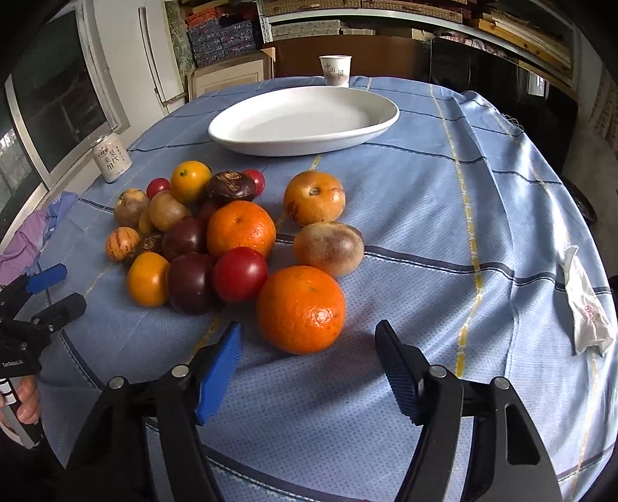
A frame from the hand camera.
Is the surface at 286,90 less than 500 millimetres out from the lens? yes
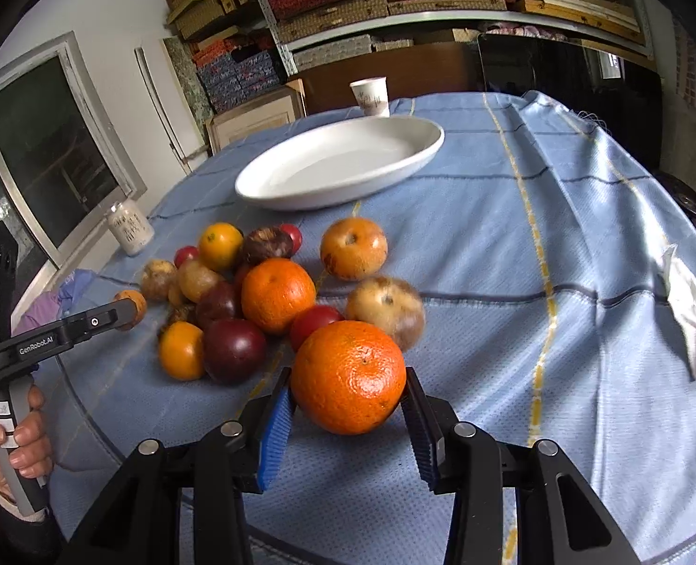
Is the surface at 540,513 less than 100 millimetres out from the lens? yes
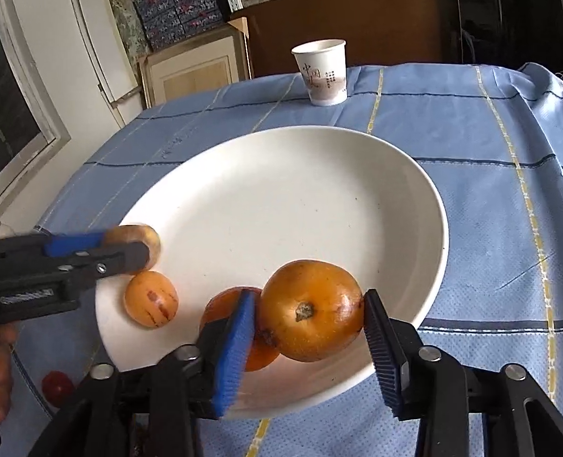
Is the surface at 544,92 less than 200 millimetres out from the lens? no
